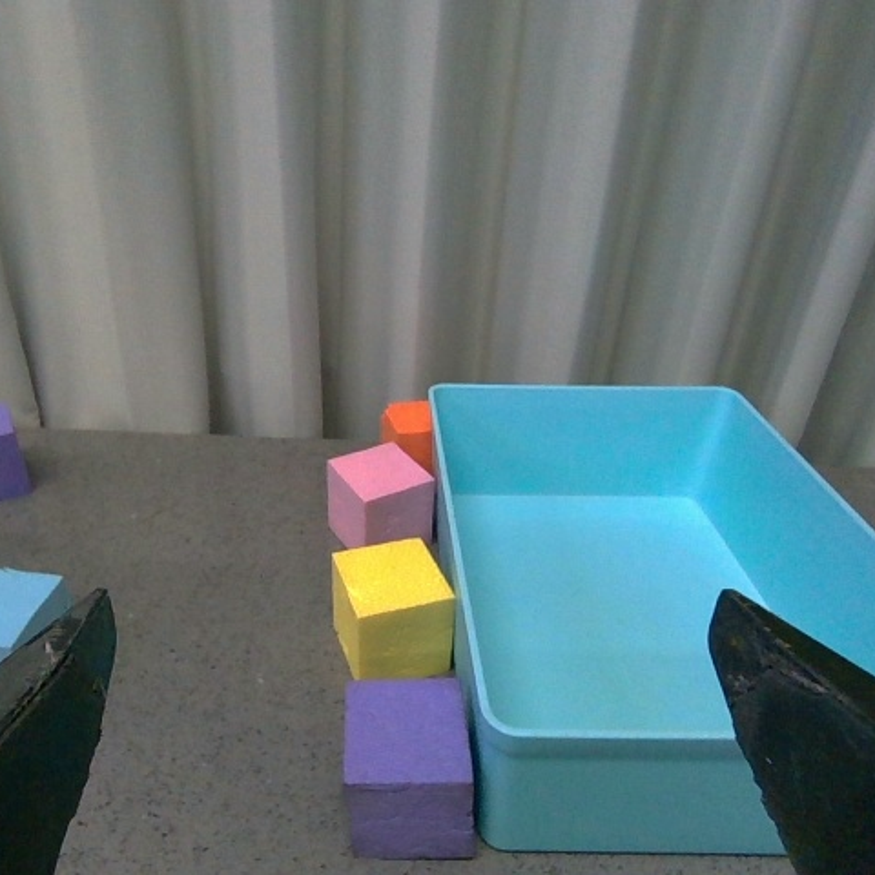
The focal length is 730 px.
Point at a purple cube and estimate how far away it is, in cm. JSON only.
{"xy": [407, 751], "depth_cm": 33.0}
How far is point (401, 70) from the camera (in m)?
0.558
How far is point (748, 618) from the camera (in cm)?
9.2
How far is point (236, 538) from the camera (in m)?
0.561
